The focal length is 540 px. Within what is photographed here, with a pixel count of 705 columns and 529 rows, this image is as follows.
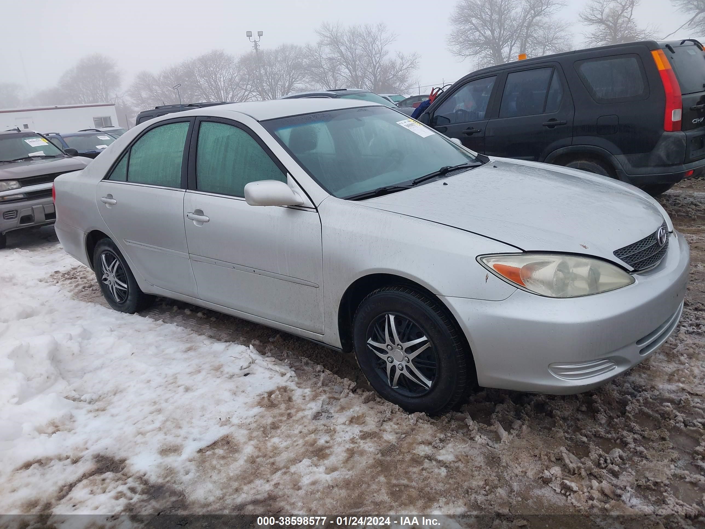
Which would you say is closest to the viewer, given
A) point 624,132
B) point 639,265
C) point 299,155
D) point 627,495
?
point 627,495

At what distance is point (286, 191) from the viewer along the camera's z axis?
10.1ft

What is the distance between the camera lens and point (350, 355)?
12.5ft

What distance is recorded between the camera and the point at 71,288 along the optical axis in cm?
576

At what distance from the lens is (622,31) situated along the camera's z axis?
56.7 metres

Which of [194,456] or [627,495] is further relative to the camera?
[194,456]

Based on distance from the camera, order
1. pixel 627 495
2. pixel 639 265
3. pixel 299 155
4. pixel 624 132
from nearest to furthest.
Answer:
1. pixel 627 495
2. pixel 639 265
3. pixel 299 155
4. pixel 624 132

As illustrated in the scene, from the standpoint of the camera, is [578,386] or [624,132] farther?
[624,132]

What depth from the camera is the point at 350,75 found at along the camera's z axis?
76.4 meters

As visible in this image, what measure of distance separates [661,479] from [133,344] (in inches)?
137

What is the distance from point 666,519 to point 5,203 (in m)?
8.46

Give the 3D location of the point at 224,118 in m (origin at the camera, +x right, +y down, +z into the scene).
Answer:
(-0.88, -1.00, 3.69)

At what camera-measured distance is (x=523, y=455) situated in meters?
2.53

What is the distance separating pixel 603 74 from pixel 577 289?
3964mm

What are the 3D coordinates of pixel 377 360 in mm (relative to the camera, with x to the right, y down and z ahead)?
(137, 532, 2982)

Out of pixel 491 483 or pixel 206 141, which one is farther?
pixel 206 141

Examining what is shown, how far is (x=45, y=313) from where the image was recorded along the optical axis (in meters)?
4.84

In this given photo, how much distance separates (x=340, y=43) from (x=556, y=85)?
250 feet

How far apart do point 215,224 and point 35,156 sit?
704 centimetres

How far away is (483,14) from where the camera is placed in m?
67.5

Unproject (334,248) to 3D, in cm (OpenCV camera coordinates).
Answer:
(-10, -9, 296)

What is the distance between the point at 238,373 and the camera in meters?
3.53

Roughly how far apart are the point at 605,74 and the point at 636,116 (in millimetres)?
581
